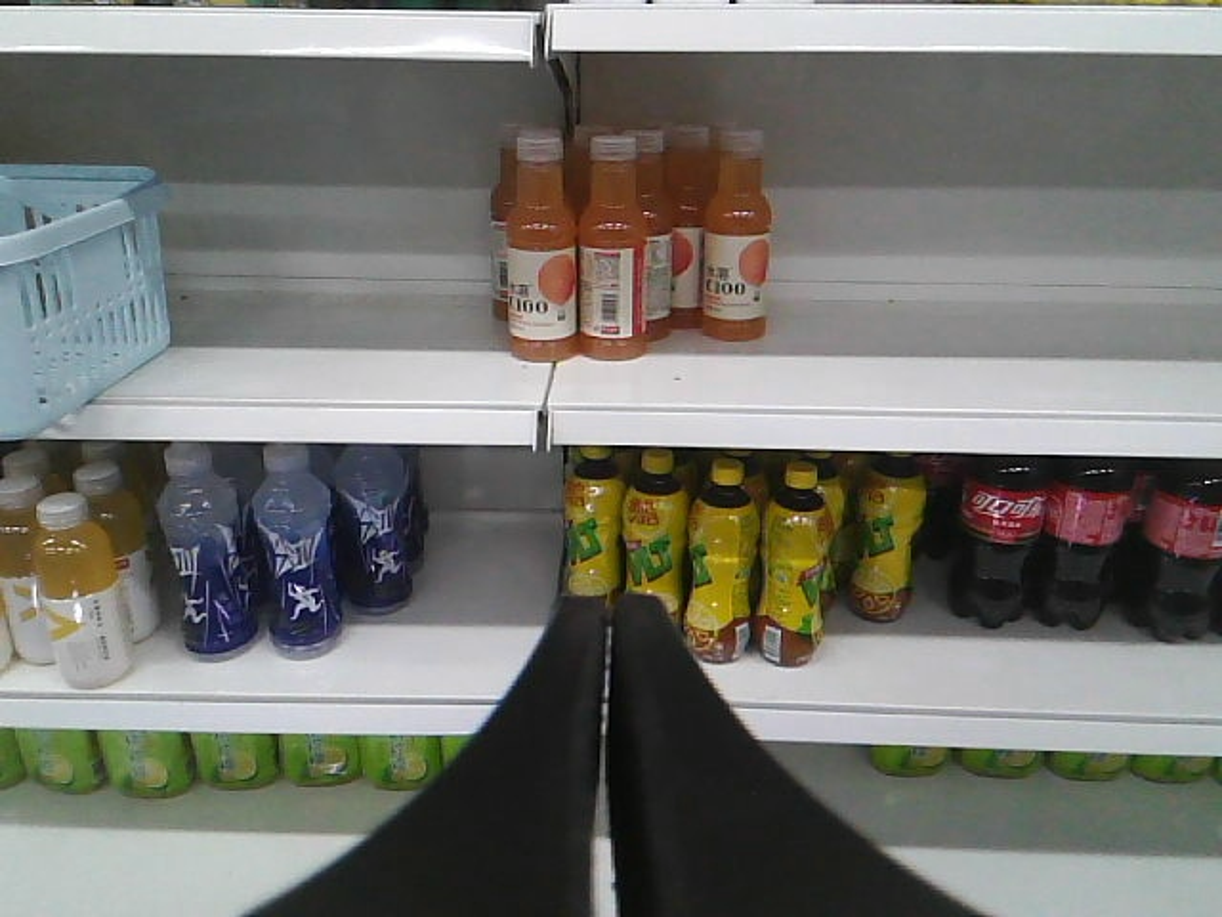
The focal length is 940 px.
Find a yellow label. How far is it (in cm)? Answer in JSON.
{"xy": [655, 516], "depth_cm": 92.3}
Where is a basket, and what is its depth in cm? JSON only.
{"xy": [83, 281], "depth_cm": 74.0}
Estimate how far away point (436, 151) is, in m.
1.050
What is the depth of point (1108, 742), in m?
0.884
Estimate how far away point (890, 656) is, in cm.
96.7
